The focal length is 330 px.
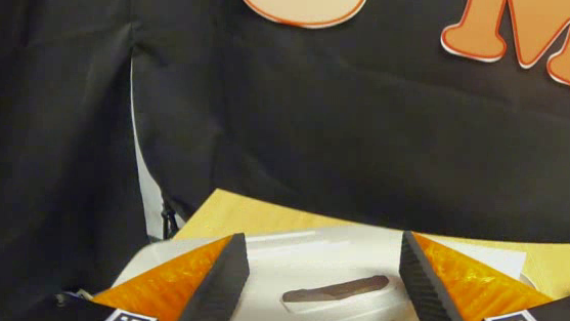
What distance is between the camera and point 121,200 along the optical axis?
2.631 feet

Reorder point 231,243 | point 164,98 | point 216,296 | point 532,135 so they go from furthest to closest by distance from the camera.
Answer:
point 164,98 > point 532,135 > point 231,243 > point 216,296

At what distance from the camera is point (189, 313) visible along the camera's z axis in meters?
0.096

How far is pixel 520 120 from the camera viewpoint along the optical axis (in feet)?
1.473

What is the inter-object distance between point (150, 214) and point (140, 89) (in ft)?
1.479

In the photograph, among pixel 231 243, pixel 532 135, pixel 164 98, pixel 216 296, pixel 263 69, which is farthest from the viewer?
pixel 164 98

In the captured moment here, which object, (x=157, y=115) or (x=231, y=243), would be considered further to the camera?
(x=157, y=115)

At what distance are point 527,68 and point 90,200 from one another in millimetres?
957

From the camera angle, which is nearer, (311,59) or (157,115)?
(311,59)

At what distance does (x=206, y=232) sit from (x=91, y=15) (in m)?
0.549

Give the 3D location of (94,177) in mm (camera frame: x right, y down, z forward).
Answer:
(-461, 66, 699)

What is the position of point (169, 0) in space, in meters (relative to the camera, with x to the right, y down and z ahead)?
(-0.269, -0.383, 0.609)

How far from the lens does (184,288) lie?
0.366 feet

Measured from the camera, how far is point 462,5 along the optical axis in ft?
1.303

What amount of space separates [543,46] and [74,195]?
0.987m

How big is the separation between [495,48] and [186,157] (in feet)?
2.472

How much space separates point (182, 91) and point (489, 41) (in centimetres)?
65.3

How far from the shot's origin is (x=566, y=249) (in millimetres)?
511

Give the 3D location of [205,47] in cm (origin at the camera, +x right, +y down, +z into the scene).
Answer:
(-18.1, -27.2, 66.2)

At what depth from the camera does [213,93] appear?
721 millimetres

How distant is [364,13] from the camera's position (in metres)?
0.472

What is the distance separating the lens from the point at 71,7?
486mm
